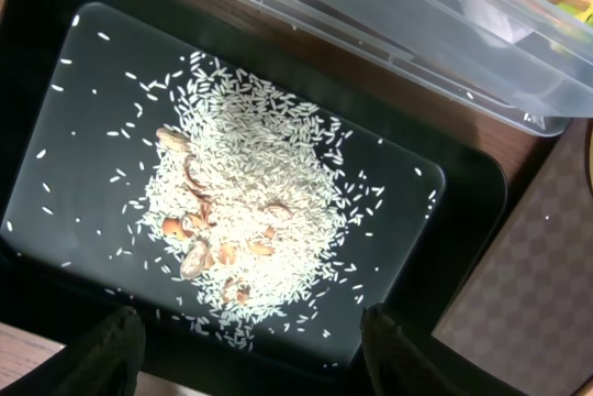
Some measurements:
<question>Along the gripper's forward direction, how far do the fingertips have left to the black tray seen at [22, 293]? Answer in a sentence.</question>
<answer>The black tray seen at [22, 293] lies ahead of the gripper tips, along the gripper axis, by 9.3 cm.</answer>
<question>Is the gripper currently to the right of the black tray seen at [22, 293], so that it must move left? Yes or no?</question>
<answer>yes</answer>
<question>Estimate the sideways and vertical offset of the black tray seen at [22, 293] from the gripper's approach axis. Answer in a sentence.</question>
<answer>To line the gripper up with the black tray seen at [22, 293] in its own frame, it should move 13.4 cm left and 7.1 cm down.</answer>
